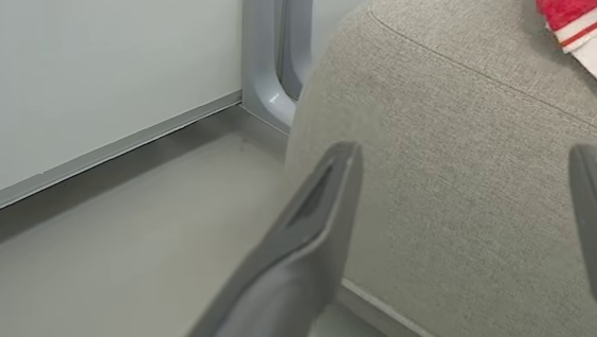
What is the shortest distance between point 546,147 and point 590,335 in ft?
0.40

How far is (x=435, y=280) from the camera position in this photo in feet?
1.21

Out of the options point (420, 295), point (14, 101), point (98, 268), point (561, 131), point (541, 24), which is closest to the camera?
point (561, 131)

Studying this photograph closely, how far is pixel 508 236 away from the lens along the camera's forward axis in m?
0.31

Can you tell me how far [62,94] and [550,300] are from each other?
463 mm

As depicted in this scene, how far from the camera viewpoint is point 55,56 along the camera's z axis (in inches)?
20.39

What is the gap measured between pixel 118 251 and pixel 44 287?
0.07 m

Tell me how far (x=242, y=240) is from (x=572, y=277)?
40.0 centimetres

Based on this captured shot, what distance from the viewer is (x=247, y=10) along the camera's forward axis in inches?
25.22

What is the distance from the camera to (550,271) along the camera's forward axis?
0.976 ft

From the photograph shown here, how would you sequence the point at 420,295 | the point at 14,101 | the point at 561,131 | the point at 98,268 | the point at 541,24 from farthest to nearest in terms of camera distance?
the point at 98,268, the point at 14,101, the point at 420,295, the point at 541,24, the point at 561,131

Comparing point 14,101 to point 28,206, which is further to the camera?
point 28,206

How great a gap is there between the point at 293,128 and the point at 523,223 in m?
0.21

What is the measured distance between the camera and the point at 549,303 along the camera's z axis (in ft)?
1.01

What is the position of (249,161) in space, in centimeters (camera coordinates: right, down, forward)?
(-5.9, -1.0, 72.2)

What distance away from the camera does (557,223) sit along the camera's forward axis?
286 millimetres

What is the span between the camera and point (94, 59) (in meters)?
0.55

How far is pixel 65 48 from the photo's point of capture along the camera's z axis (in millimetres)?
518

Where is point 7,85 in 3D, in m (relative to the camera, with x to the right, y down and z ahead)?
(-0.236, -0.071, 0.504)

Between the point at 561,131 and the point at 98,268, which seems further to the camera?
the point at 98,268

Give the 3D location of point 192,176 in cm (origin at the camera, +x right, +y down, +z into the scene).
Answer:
(-12.3, 0.8, 69.4)

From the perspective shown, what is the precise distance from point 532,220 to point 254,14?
1.486ft
